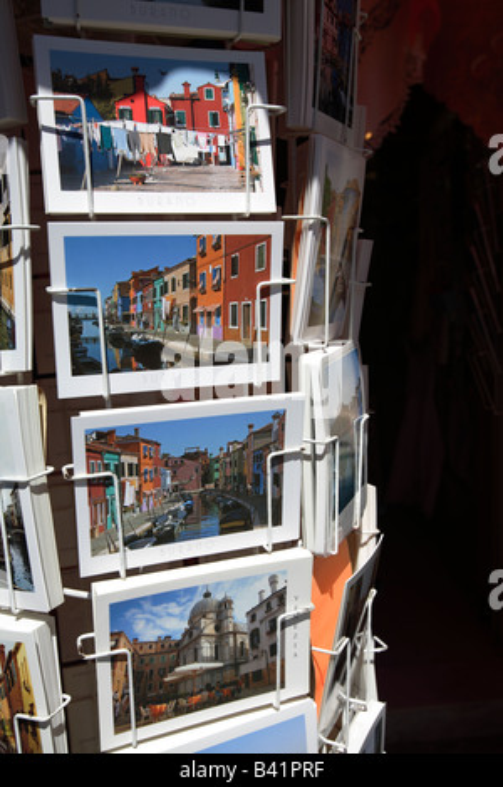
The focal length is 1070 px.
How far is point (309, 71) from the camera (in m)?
0.754
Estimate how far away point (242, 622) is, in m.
0.774
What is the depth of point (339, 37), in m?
0.799
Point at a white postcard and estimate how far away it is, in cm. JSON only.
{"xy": [165, 305], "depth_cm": 73.2}
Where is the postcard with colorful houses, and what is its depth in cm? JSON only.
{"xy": [153, 129], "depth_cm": 72.1}
